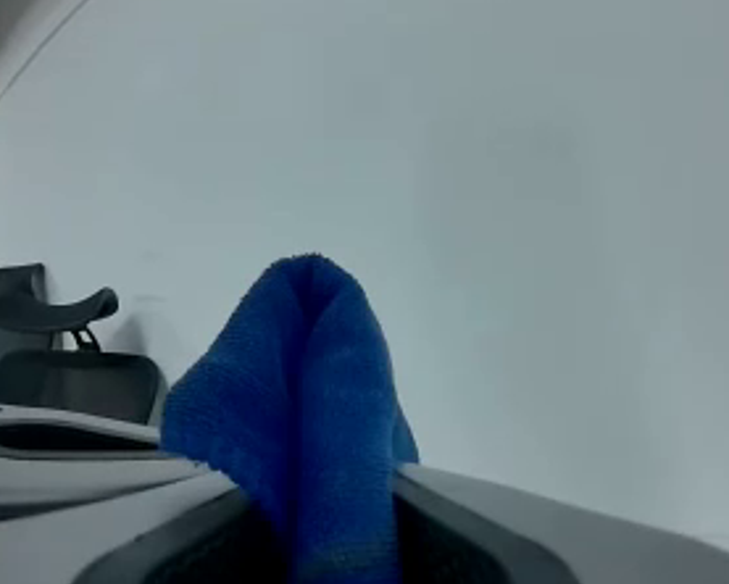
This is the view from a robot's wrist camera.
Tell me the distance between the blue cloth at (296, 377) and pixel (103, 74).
about 131.9 centimeters
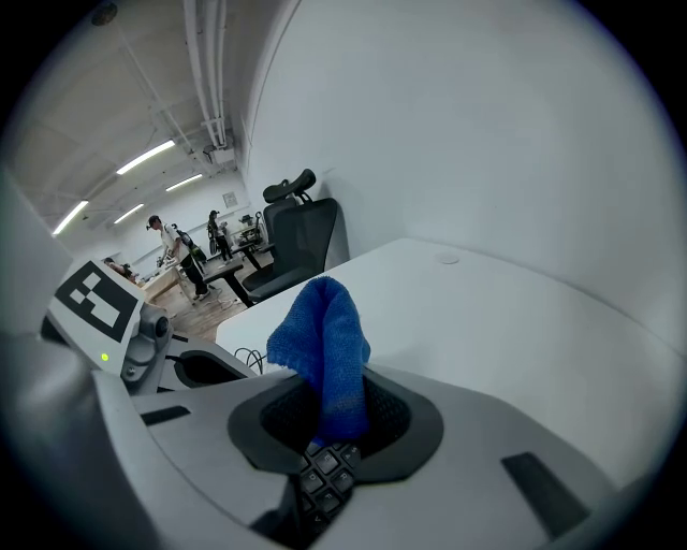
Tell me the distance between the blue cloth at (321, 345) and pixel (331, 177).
about 84.7 centimeters
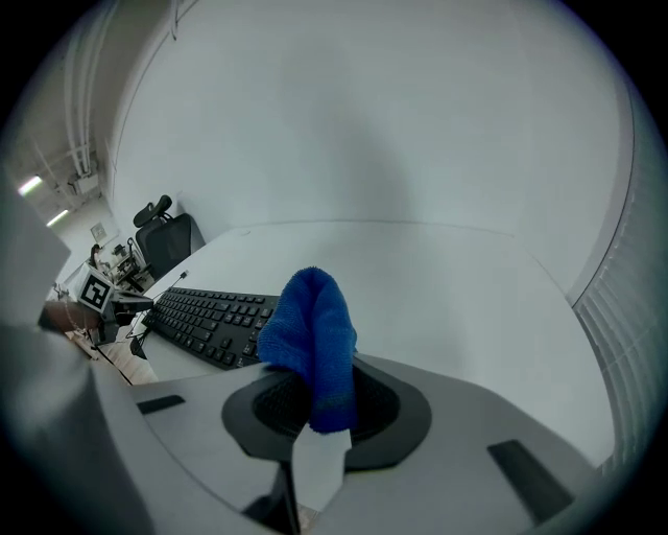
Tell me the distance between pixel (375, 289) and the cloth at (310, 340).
about 18.2 centimeters
